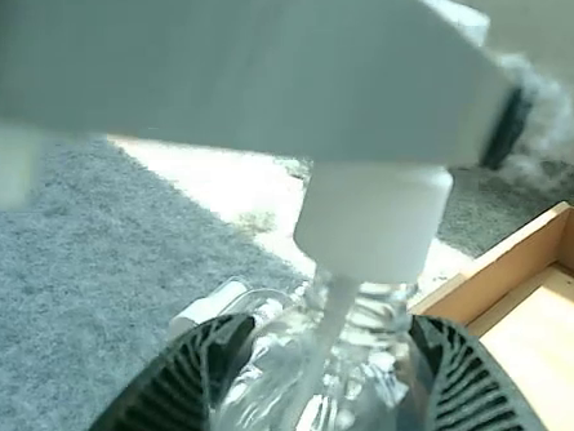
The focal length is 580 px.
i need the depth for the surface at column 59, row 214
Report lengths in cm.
around 35.1 centimeters

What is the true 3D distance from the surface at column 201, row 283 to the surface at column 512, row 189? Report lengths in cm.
around 23.9 centimeters

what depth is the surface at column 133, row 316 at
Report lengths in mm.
around 287 millimeters

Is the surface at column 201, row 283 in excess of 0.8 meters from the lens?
nope

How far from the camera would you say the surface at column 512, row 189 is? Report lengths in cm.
around 41.1 centimeters

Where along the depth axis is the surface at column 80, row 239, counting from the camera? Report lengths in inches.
around 13.1 inches

